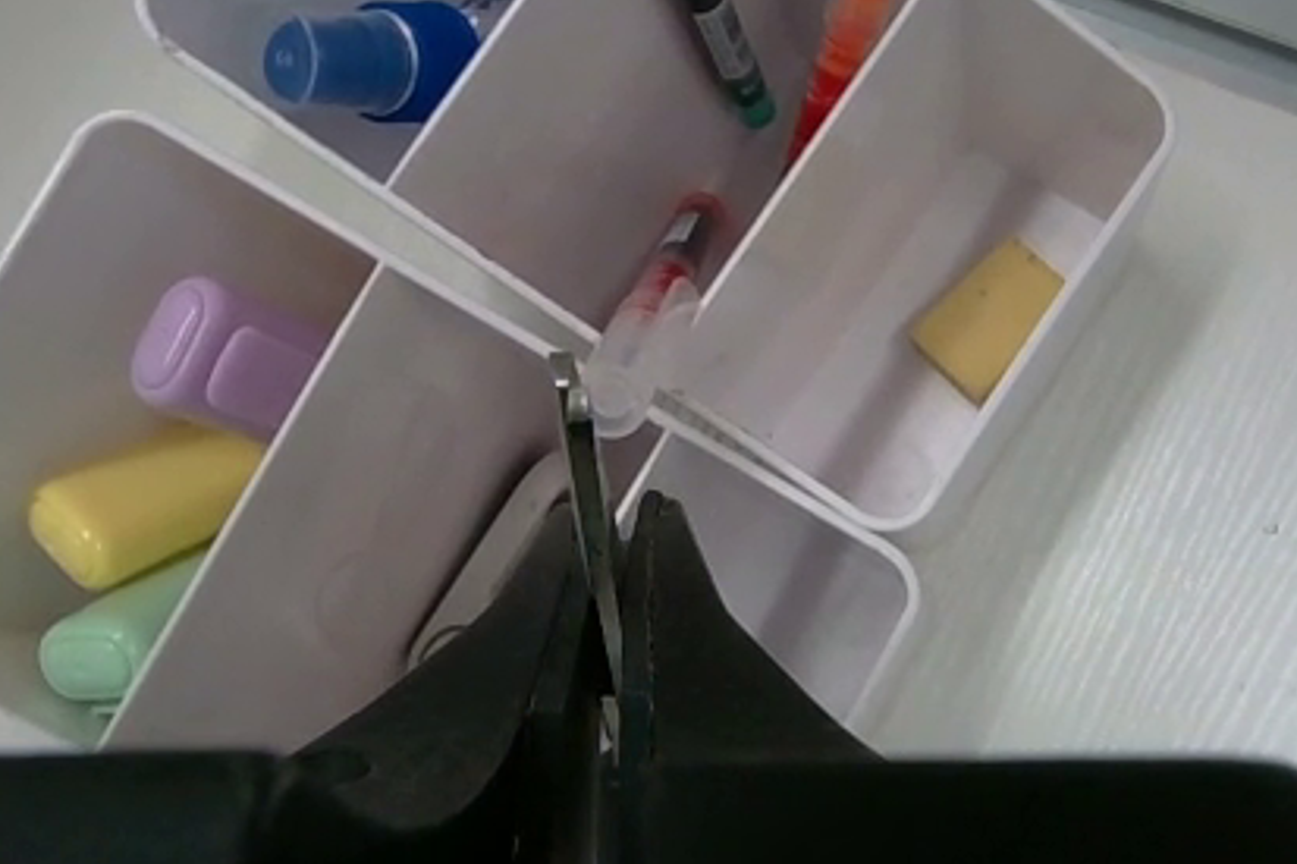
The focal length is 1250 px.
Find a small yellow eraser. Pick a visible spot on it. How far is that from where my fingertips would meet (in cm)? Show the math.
Where the fingertips would meet: pixel (625, 531), depth ≈ 14.9 cm
Small yellow eraser: pixel (981, 322), depth ≈ 27.5 cm
Forward = object depth - fingertip depth = 27.5 - 14.9 = 12.6 cm
Right of the fingertips ≈ 7.4 cm
Down from the fingertips ≈ -3.0 cm
Straight-line distance = sqrt(forward^2 + right^2 + down^2) = sqrt(12.6^2 + 7.4^2 + (-3.0)^2) = 14.9 cm
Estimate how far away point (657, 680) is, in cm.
9.0
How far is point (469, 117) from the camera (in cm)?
21.2
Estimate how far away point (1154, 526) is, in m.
0.271
